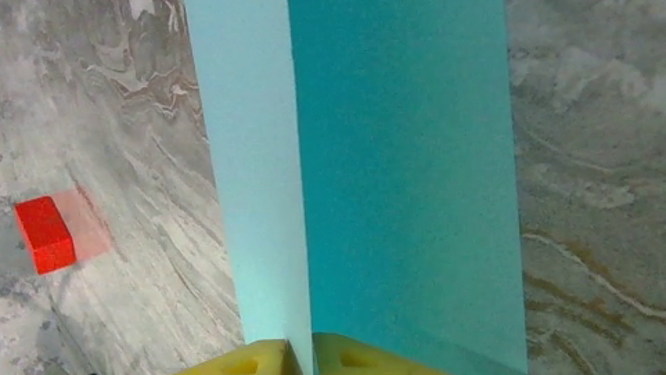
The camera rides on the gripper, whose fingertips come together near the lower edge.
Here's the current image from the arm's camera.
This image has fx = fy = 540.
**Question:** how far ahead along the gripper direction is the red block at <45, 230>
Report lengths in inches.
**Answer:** around 11.6 in

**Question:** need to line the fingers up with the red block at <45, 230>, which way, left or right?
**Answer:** left

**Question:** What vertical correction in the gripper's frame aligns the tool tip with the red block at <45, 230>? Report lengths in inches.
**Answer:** down: 6.4 in

